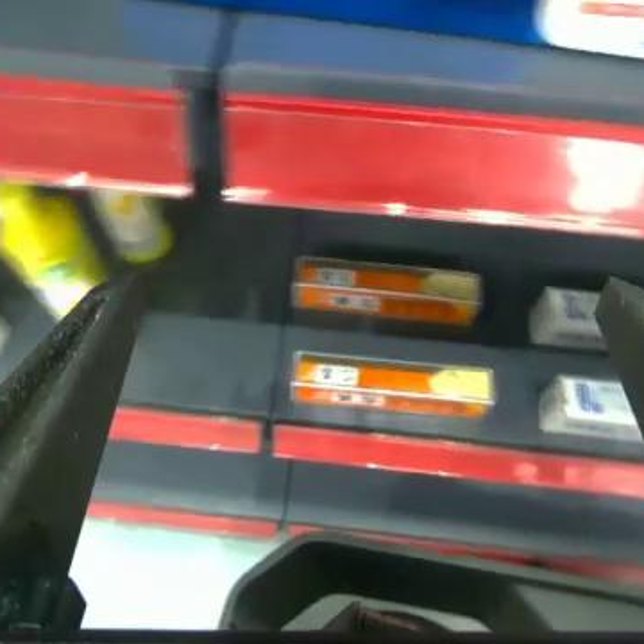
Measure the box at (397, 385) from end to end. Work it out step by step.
Actual span ≈ 18.8 cm
Endpoints: (294, 377), (492, 394)
Span in pixels = √((492 - 294)² + (394 - 377)²) = 199 px
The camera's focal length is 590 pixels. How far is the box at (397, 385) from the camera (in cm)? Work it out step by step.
Distance = focal length · actual span / span in pixels = 590 · 18.8 / 199 = 55.7 cm
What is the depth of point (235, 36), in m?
0.21
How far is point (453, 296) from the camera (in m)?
0.60
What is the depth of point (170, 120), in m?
0.21
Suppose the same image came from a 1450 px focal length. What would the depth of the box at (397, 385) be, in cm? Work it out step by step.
Distance = focal length · actual span / span in pixels = 1450 · 18.8 / 199 = 137.0 cm
